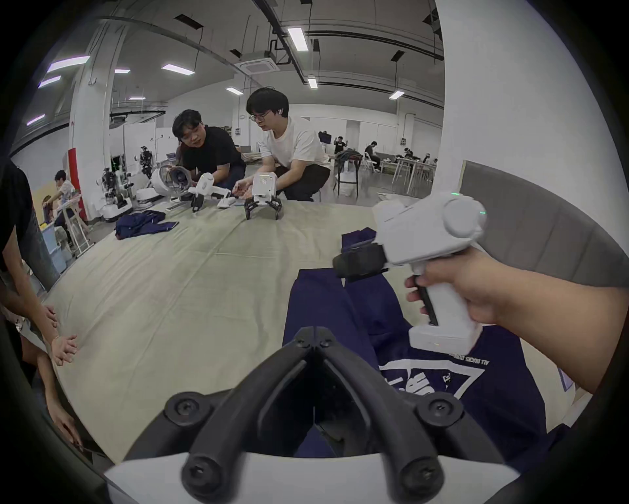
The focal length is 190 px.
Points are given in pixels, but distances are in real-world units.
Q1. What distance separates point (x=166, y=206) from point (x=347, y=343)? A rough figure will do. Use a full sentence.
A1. The direct distance between point (x=166, y=206) and point (x=347, y=343) works out to 1.26 m.

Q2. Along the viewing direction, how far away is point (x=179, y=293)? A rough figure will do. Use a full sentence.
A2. The distance from the camera to point (x=179, y=293) is 0.36 m.

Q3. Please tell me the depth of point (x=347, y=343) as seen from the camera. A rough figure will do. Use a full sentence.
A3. The camera's distance to point (x=347, y=343) comes out to 0.27 m.

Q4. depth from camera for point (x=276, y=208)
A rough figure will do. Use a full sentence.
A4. The depth of point (x=276, y=208) is 0.75 m.

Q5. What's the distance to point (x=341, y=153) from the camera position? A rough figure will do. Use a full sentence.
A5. The camera's distance to point (x=341, y=153) comes out to 2.66 m.

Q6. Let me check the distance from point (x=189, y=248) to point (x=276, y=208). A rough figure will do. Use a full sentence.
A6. The segment joining point (x=189, y=248) and point (x=276, y=208) has a length of 0.38 m.

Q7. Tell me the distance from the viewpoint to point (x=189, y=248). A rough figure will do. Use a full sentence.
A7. From the viewpoint of this photo, point (x=189, y=248) is 0.52 m away.

